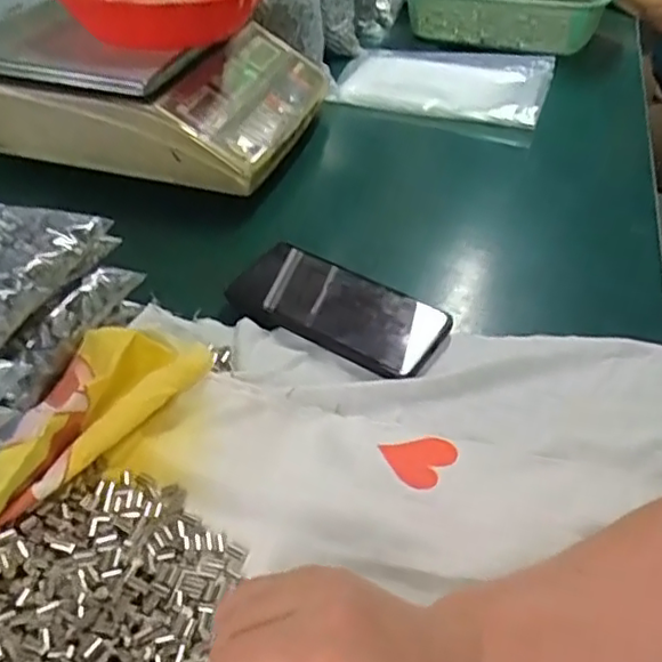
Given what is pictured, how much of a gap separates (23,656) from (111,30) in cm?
56.9

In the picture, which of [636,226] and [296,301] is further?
[636,226]

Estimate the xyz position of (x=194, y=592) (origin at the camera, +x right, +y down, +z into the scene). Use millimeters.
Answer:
(-70, 135, 356)

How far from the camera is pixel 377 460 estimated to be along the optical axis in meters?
0.43

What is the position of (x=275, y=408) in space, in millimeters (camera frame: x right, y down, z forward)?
(-36, 50, 450)

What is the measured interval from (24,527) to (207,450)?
109mm

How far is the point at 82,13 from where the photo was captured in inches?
25.49

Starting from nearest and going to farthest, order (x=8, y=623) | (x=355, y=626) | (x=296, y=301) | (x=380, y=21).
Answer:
1. (x=355, y=626)
2. (x=8, y=623)
3. (x=296, y=301)
4. (x=380, y=21)

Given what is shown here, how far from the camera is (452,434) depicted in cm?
44.2

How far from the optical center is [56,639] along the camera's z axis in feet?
1.05

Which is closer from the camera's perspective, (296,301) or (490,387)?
(490,387)

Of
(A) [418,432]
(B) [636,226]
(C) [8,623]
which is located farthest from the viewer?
(B) [636,226]

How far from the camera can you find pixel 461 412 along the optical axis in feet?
1.49

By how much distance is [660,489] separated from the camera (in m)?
0.41

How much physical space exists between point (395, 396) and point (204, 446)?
0.13 meters

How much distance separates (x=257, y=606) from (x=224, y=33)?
0.58 m

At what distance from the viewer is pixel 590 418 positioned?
45.2cm

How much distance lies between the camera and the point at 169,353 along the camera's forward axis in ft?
1.53

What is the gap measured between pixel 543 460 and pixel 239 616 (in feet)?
0.76

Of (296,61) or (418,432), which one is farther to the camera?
(296,61)

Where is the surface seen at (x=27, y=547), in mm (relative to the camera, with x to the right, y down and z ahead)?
(-156, 111, 357)

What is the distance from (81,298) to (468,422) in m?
0.26

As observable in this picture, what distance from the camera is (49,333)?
42.9 cm
